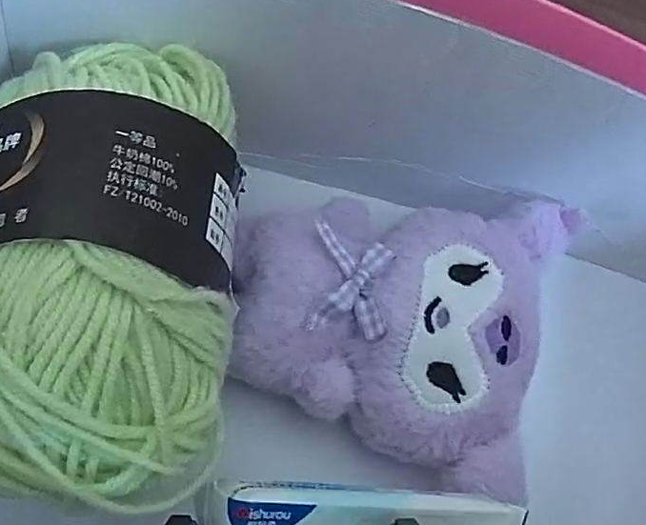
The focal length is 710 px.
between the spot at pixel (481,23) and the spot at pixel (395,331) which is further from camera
The spot at pixel (395,331) is further away.
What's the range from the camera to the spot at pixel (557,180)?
0.22 m.
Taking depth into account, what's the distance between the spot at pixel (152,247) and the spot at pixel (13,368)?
Close to 0.04 m.
